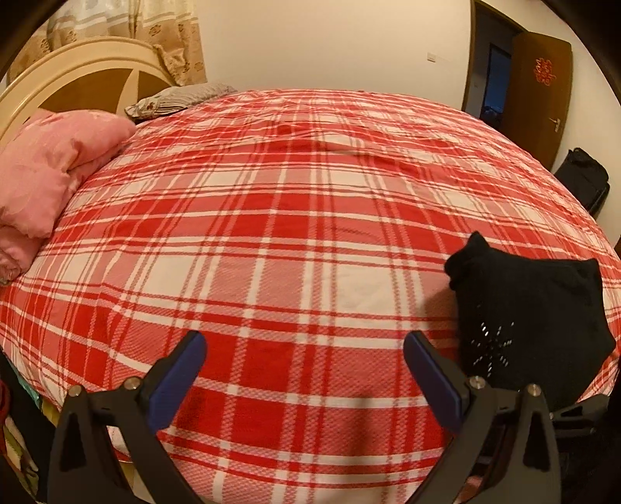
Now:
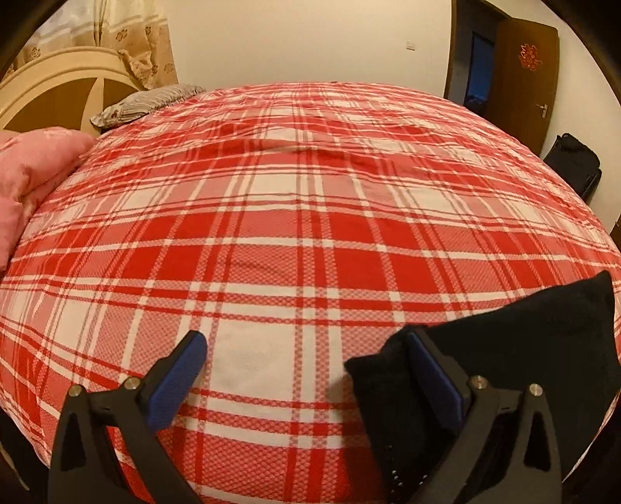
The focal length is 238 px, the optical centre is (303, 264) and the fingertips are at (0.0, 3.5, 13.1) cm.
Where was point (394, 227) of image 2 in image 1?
[438, 216]
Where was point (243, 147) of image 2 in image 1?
[311, 147]
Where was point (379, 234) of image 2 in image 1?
[430, 219]
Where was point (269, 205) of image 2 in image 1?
[350, 192]
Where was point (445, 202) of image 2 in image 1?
[470, 203]
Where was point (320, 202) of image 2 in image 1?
[387, 195]
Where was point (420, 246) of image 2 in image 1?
[456, 229]
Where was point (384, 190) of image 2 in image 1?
[427, 190]
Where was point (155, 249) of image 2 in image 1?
[262, 215]
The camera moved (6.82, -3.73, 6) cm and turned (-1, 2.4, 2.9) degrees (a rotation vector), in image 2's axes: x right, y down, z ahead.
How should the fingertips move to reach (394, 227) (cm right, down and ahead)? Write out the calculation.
Match in image 1: (438, 216)
Lens distortion: too large to triangulate
Depth ≈ 18.7 cm
Right of the camera ≈ 7.6 cm
Down from the camera ≈ -3.1 cm
Offset = (right, down, depth) - fingertips = (7.6, -3.1, 18.7) - (0.0, 3.5, 13.1) = (7.6, -6.6, 5.6) cm
Would closing now pinch that exact spot? no
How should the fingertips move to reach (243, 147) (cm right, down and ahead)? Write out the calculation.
Match in image 1: (311, 147)
Lens distortion: too large to triangulate
Depth ≈ 29.2 cm
Right of the camera ≈ -8.2 cm
Down from the camera ≈ -16.1 cm
Offset = (right, down, depth) - fingertips = (-8.2, -16.1, 29.2) - (0.0, 3.5, 13.1) = (-8.2, -19.6, 16.1) cm
Would closing now pinch that exact spot? no
